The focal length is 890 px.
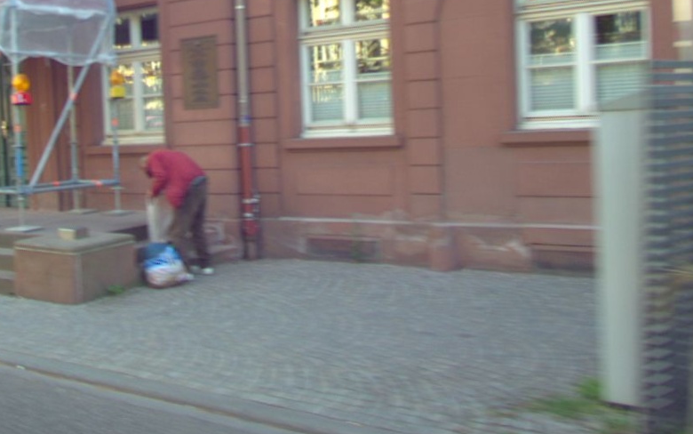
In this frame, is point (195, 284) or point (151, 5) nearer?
point (195, 284)

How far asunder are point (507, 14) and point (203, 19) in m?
3.37

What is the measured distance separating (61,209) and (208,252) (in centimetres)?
318

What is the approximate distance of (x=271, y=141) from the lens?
32.8 ft

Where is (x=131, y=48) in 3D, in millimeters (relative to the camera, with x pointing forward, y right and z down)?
(11018, -2739, -2091)

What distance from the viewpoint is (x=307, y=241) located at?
9.92 meters

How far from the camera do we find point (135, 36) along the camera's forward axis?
11753 mm

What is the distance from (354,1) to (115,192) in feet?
12.6

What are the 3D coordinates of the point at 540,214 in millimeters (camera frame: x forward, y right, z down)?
(8773, 1745, -31)

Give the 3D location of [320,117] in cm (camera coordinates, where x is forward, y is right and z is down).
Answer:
(1009, -30, -108)

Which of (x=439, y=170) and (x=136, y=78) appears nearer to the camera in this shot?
(x=439, y=170)

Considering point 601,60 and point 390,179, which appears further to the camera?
point 390,179

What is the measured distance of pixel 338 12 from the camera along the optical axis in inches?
404

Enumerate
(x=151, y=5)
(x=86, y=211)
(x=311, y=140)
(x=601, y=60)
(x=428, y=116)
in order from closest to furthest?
(x=601, y=60) → (x=428, y=116) → (x=311, y=140) → (x=151, y=5) → (x=86, y=211)

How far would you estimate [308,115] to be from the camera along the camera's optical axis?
10.0 meters

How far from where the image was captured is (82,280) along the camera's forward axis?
310 inches

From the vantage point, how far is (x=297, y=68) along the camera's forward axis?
987cm

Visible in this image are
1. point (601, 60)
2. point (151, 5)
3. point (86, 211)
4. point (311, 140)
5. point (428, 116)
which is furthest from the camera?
point (86, 211)

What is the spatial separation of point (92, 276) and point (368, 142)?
10.5ft

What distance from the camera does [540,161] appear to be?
28.6 feet

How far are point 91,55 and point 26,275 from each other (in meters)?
3.09

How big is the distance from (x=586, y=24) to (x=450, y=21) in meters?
1.22

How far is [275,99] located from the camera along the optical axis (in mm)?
9940
